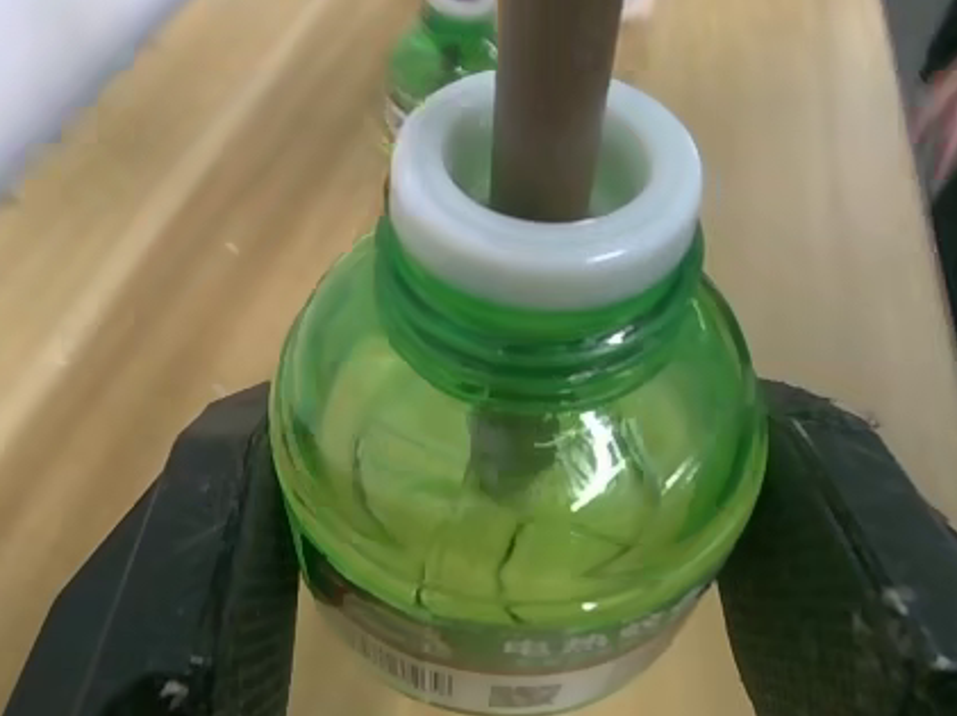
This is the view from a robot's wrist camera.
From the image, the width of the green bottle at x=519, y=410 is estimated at 1.6 inches.
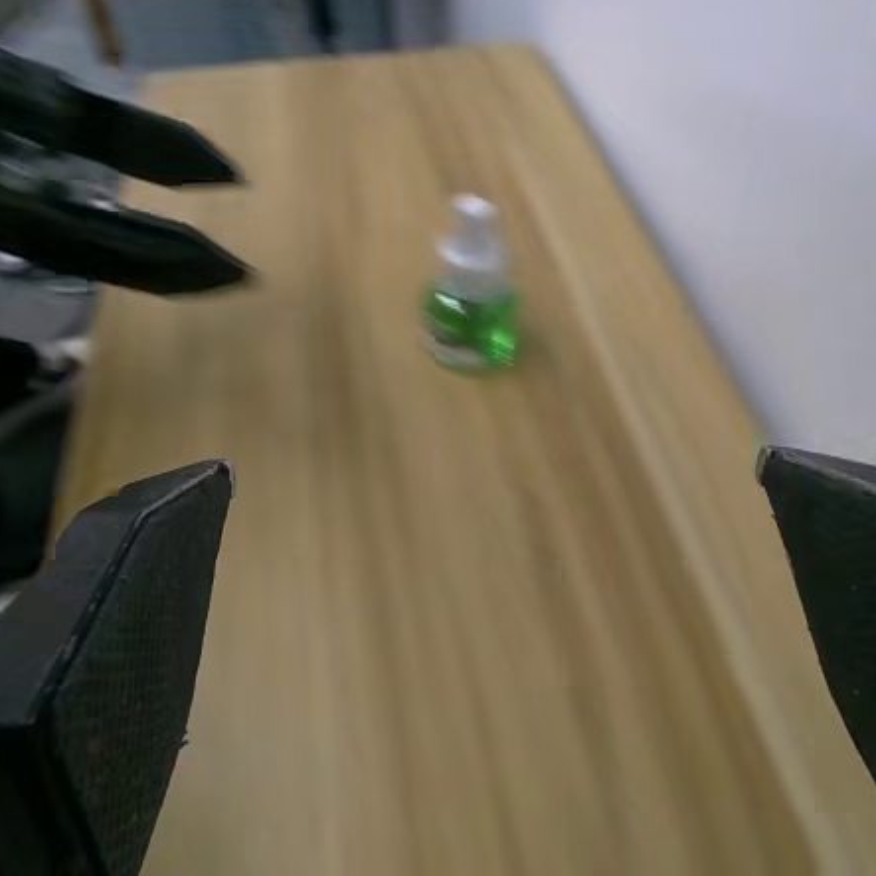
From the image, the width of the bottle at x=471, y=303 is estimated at 1.3 inches.
